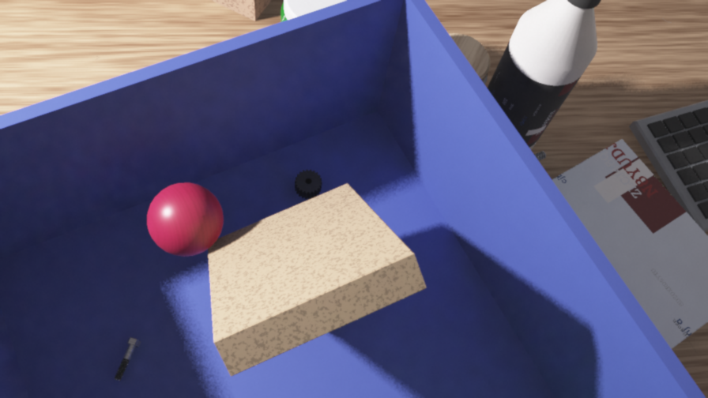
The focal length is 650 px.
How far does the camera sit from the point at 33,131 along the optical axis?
44.2cm

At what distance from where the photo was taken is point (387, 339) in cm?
55.9

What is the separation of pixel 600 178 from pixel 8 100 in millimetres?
574

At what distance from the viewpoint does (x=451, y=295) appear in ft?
1.91

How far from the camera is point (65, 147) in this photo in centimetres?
47.2

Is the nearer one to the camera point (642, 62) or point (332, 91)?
point (332, 91)

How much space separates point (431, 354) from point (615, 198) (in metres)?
0.24

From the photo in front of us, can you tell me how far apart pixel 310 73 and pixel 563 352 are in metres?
0.30

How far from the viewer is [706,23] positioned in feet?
2.50

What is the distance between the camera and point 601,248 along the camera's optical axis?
1.957 ft

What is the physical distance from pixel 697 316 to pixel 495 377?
19.1 centimetres

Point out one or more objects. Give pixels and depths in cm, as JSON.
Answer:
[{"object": "box", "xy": [304, 276], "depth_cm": 39.8}, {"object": "bolt", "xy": [126, 357], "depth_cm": 52.4}, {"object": "gear", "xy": [308, 184], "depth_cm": 60.1}, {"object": "ball", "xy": [185, 219], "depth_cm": 47.6}]

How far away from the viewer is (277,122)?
0.59m

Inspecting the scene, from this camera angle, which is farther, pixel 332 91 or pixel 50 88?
pixel 50 88

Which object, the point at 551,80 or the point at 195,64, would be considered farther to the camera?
the point at 551,80

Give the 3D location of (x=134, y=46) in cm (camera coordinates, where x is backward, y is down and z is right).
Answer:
(-66.9, -15.7, -22.5)

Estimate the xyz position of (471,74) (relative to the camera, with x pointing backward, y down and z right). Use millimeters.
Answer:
(-482, -92, 87)

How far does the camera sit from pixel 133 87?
1.485ft
